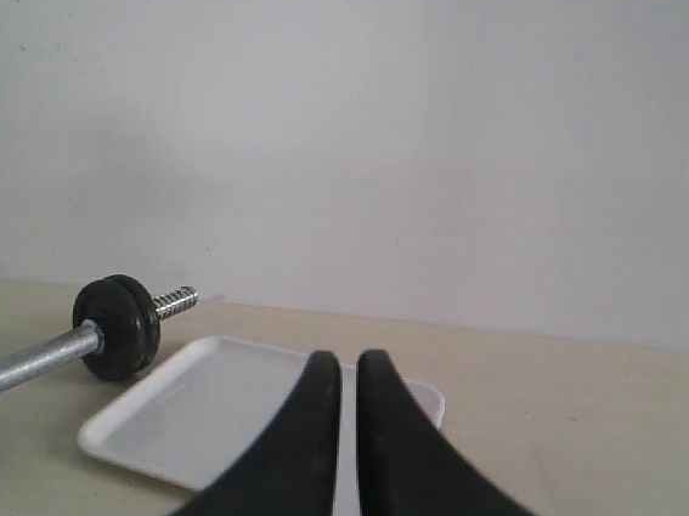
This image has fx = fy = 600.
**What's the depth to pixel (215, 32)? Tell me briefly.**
I'd say 24.5 in.

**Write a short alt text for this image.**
A robot gripper over a white tray, with a dumbbell to the left.

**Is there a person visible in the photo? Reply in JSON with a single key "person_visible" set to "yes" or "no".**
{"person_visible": "no"}

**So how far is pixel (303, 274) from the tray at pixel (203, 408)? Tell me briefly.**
Looks like 8.7 in.

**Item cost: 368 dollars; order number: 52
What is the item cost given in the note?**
The item cost is 368 dollars.

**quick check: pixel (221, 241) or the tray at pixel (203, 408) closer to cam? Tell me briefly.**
I'd say the tray at pixel (203, 408).

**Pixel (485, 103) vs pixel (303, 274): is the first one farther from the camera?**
No

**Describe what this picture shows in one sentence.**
A dark two-fingered gripper points toward a shallow white tray on a light tan surface, with a metal dumbbell bar holding black plates at the left and a plain pale wall behind.

